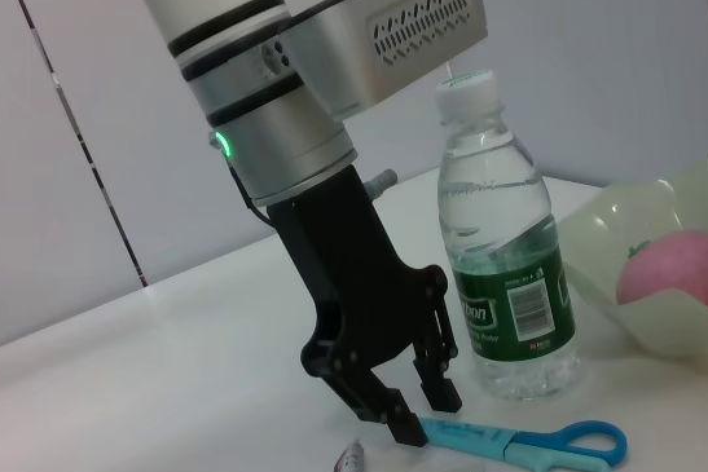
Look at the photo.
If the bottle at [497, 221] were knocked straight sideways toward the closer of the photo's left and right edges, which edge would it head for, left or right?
right
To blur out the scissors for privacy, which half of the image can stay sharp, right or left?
left
